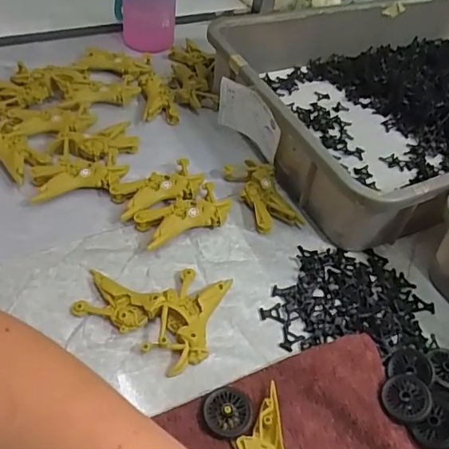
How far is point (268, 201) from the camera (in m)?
0.547
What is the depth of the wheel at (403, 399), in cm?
40.2
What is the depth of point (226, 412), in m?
0.378
